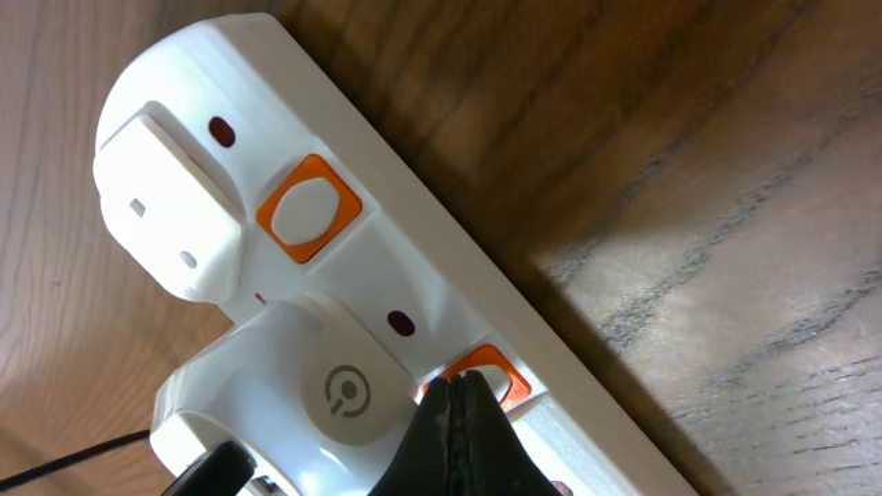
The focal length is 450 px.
the orange switch at (310, 207) breadth (cm): 1.5
the orange switch at (310, 207) range from camera (cm): 9.5
the white plug camera distance (cm): 10.7
